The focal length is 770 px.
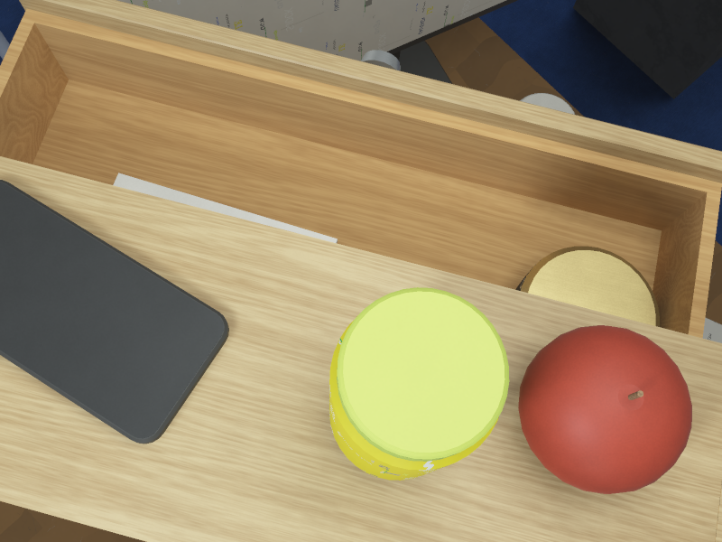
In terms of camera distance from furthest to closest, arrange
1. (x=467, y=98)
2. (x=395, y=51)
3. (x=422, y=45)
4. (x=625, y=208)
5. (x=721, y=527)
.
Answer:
1. (x=422, y=45)
2. (x=395, y=51)
3. (x=625, y=208)
4. (x=467, y=98)
5. (x=721, y=527)

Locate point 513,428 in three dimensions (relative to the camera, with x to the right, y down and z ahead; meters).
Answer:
(0.075, 0.077, 0.378)

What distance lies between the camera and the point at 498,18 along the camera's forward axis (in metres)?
1.792

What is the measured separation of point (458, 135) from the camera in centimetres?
46.1

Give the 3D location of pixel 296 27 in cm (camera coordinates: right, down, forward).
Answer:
(-5.8, -21.7, 69.0)

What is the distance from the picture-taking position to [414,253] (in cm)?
49.8

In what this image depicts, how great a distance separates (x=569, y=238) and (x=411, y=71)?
0.519 metres

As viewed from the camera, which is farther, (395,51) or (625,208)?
(395,51)

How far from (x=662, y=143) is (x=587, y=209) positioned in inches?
3.09

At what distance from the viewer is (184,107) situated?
51.9cm

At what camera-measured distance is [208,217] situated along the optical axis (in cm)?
40.4

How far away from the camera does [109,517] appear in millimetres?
358

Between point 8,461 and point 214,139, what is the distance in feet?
0.799

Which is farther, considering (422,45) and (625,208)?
(422,45)

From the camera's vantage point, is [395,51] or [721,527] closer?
[721,527]

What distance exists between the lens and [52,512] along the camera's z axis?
358 millimetres

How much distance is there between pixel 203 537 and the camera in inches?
14.06

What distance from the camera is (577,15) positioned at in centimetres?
180.3

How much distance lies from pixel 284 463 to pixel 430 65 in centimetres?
70.7

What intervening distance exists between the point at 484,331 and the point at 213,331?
0.520 feet

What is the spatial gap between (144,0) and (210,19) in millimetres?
67

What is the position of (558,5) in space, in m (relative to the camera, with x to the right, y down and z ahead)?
(0.462, -0.620, 1.809)

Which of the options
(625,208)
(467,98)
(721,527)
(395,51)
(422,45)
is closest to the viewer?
(721,527)
